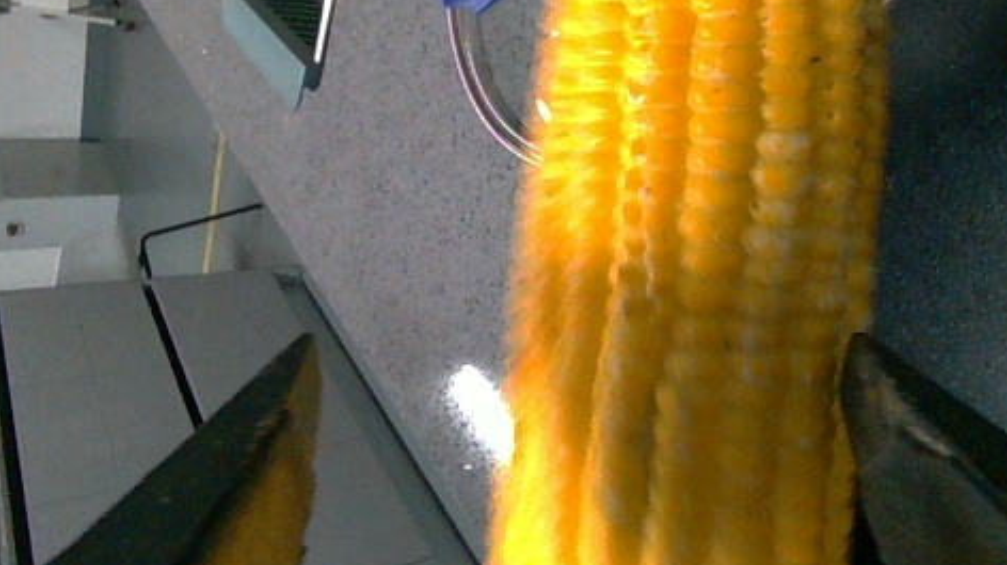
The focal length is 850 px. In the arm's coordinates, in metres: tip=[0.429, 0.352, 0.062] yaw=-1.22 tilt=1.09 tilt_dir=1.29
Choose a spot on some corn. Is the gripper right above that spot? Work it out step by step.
Corn: pixel (698, 229)
Spot straight below the gripper: (605, 349)
Gap right in the image ≈ 0.006 m
Gap up in the image ≈ 0.015 m
Image right, in the arm's axes = (cos(yaw), sin(yaw)) = (cos(-1.22), sin(-1.22)) = (0.344, -0.939)
Image up, in the arm's axes = (-sin(yaw), cos(yaw)) = (0.939, 0.344)
Move = gap right × image right + gap up × image up = 0.006 × (0.344, -0.939) + 0.015 × (0.939, 0.344) = (0.016, 0.000) m
Target = tip + move = (0.429, 0.352) + (0.016, 0.000) = (0.445, 0.352) m
Length of the move = √(0.016² + 0.000²) = 0.016 m
Lined up (within 0.02 m)? 0.016 < 0.02, so yes
